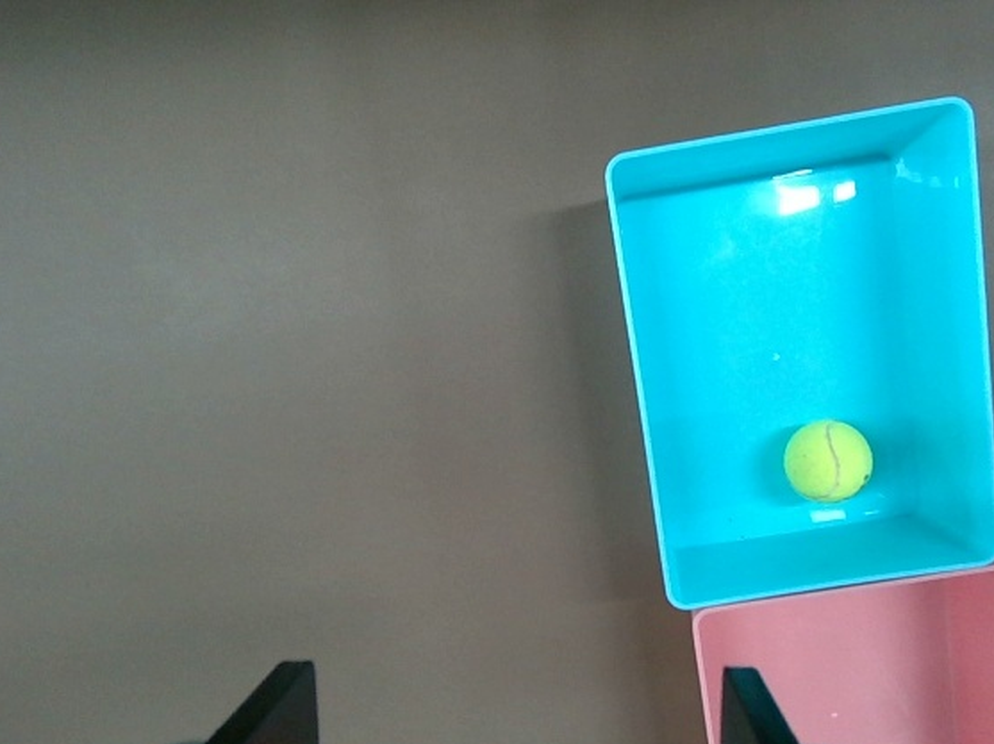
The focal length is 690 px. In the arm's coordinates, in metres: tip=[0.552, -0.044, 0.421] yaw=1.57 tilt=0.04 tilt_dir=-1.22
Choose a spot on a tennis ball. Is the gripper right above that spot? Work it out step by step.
Tennis ball: at (828, 462)
Spot straight below the gripper: (572, 437)
Gap right in the picture ~ 0.194 m
Gap up in the picture ~ -0.012 m
Picture right, in the arm's axes = (cos(yaw), sin(yaw)) = (cos(1.57), sin(1.57)) = (0.001, 1.000)
Picture up, in the arm's axes = (-sin(yaw), cos(yaw)) = (-1.000, 0.001)
Move = gap right * picture right + gap up * picture up = 0.194 * (0.001, 1.000) + (-0.012) * (-1.000, 0.001) = (0.012, 0.194) m
New position = tip + move = (0.552, -0.044) + (0.012, 0.194) = (0.564, 0.150) m
Distance to move = sqrt(0.012**2 + 0.194**2) = 0.194 m
Lined up (within 0.02 m)? 0.194 >= 0.02, so no
